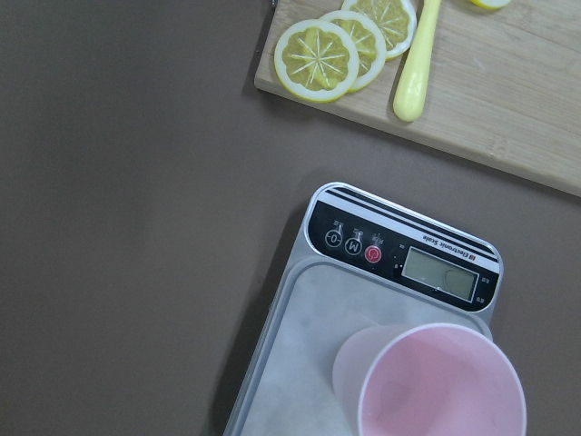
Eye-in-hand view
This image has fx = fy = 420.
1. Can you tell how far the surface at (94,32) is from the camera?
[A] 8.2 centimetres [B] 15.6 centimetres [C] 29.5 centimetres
[C] 29.5 centimetres
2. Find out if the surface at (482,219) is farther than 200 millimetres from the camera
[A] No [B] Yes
[B] Yes
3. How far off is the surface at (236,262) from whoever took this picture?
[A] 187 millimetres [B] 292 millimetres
[B] 292 millimetres
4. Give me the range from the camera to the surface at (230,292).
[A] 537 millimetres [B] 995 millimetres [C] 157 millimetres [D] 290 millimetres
[D] 290 millimetres
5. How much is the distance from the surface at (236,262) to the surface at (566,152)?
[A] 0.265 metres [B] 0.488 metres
[A] 0.265 metres
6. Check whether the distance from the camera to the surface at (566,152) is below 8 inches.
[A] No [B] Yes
[A] No
